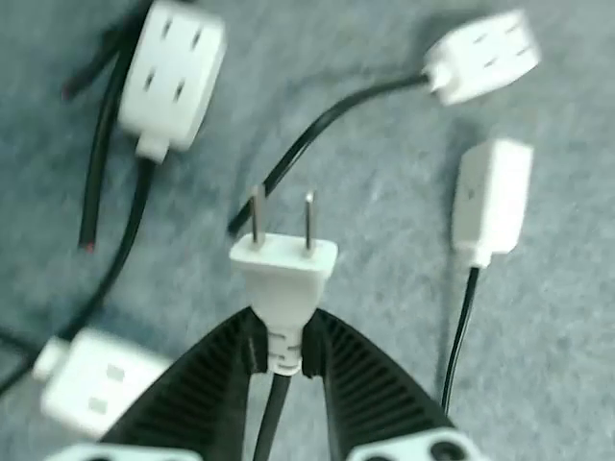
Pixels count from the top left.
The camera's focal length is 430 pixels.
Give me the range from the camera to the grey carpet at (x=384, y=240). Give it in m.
0.209 metres

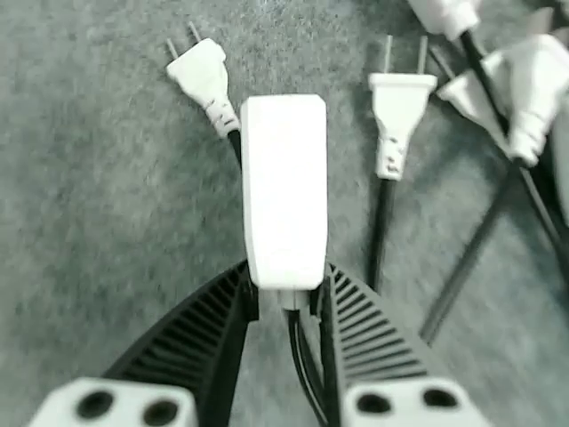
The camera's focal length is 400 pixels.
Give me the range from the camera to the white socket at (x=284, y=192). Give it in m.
0.106 metres

